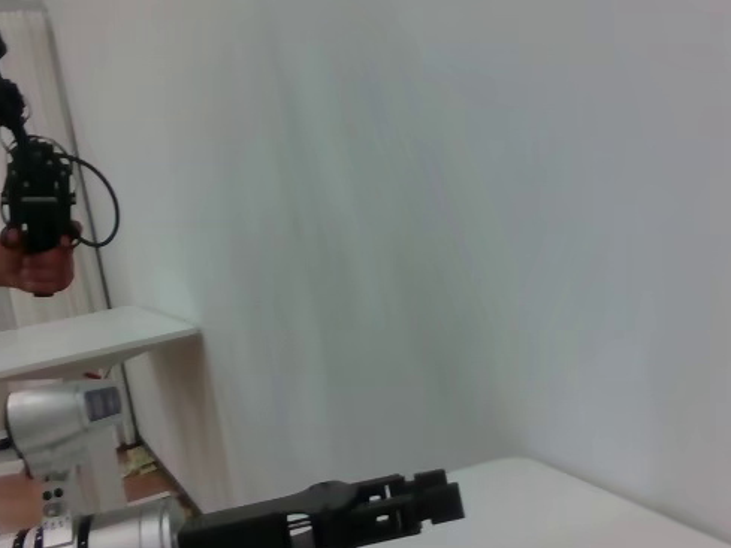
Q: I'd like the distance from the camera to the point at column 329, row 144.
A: Roughly 47.2 in
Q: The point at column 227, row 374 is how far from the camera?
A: Roughly 74.6 in
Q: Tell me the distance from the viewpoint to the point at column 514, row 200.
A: Roughly 33.1 in
